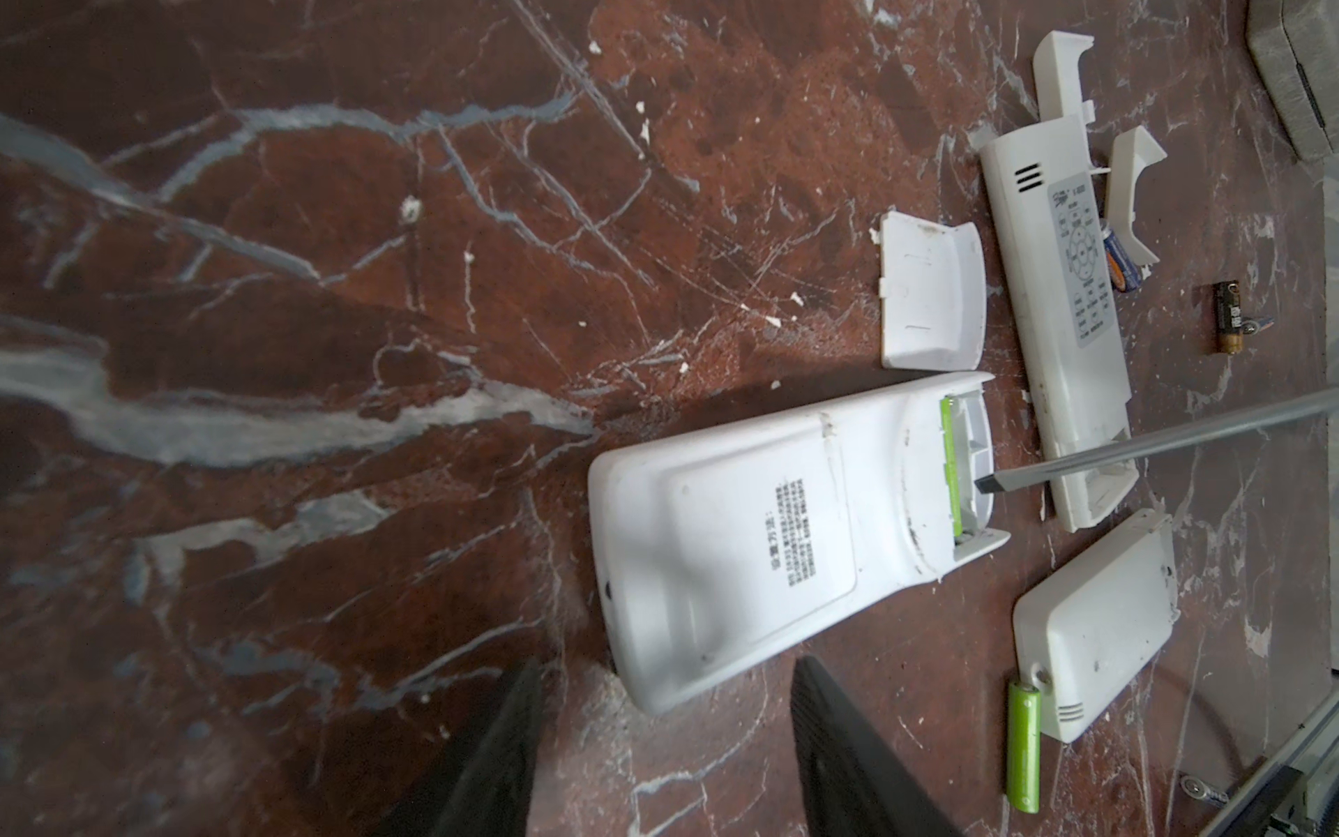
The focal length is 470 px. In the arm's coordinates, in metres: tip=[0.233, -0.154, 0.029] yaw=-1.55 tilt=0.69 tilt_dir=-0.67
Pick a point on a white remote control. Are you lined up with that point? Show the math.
White remote control: pixel (761, 536)
Where the gripper would land if it went straight down: (649, 674)
Error right in the image ≈ 0.030 m
Error up in the image ≈ 0.024 m
Image right, in the arm's axes = (cos(yaw), sin(yaw)) = (cos(-1.55), sin(-1.55)) = (0.021, -1.000)
Image up, in the arm's axes = (-sin(yaw), cos(yaw)) = (1.000, 0.021)
Move = error right × image right + error up × image up = 0.030 × (0.021, -1.000) + 0.024 × (1.000, 0.021) = (0.025, -0.029) m
Goal = tip + move = (0.233, -0.154) + (0.025, -0.029) = (0.258, -0.183) m
Distance to move = √(0.025² + (-0.029)²) = 0.038 m
Lined up (within 0.02 m)? 0.038 ≥ 0.02, so no
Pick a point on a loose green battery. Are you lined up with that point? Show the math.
Loose green battery: pixel (1024, 747)
Where the gripper would land if it went straight down: (649, 674)
Error right in the image ≈ 0.167 m
Error up in the image ≈ -0.065 m
Image right, in the arm's axes = (cos(yaw), sin(yaw)) = (cos(-1.55), sin(-1.55)) = (0.021, -1.000)
Image up, in the arm's axes = (-sin(yaw), cos(yaw)) = (1.000, 0.021)
Move = error right × image right + error up × image up = 0.167 × (0.021, -1.000) + (-0.065) × (1.000, 0.021) = (-0.061, -0.168) m
Goal = tip + move = (0.233, -0.154) + (-0.061, -0.168) = (0.172, -0.322) m
Distance to move = √((-0.061)² + (-0.168)²) = 0.179 m
Lined up (within 0.02 m)? 0.179 ≥ 0.02, so no
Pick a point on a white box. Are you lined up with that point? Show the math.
White box: pixel (1093, 623)
Where the gripper would land if it went straight down: (649, 674)
Error right in the image ≈ 0.198 m
Error up in the image ≈ -0.022 m (as if seen from straight overhead; perspective puts the point's pixel above the landing spot)
Image right, in the arm's axes = (cos(yaw), sin(yaw)) = (cos(-1.55), sin(-1.55)) = (0.021, -1.000)
Image up, in the arm's axes = (-sin(yaw), cos(yaw)) = (1.000, 0.021)
Move = error right × image right + error up × image up = 0.198 × (0.021, -1.000) + (-0.022) × (1.000, 0.021) = (-0.018, -0.198) m
Goal = tip + move = (0.233, -0.154) + (-0.018, -0.198) = (0.215, -0.352) m
Distance to move = √((-0.018)² + (-0.198)²) = 0.199 m
Lined up (within 0.02 m)? 0.199 ≥ 0.02, so no
